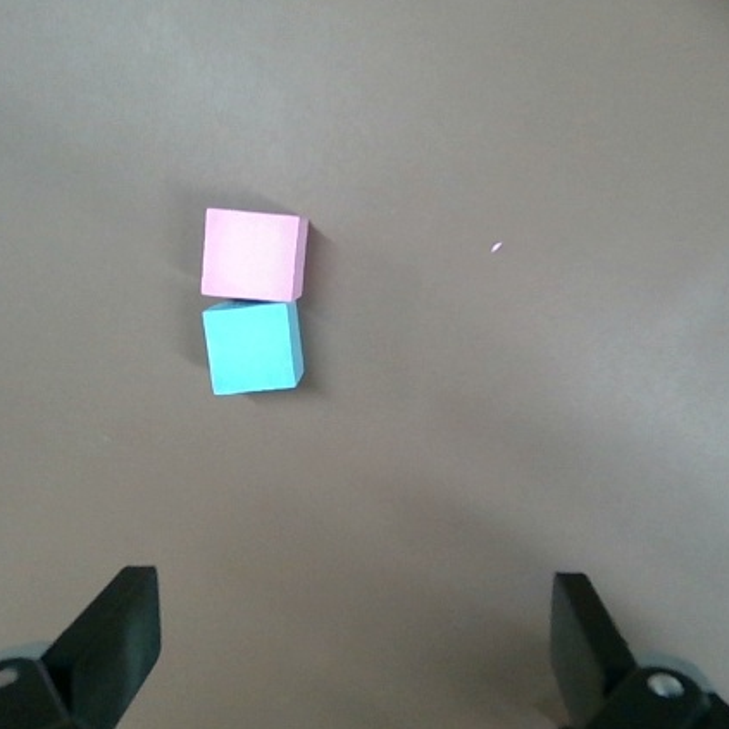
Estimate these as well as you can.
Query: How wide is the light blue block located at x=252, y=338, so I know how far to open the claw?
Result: 6.4 cm.
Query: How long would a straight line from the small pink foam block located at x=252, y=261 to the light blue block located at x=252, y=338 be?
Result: 5.4 cm.
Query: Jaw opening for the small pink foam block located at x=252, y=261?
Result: 6.8 cm.
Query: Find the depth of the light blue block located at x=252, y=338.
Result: 47.0 cm.
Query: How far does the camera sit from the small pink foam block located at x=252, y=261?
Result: 46.1 cm.
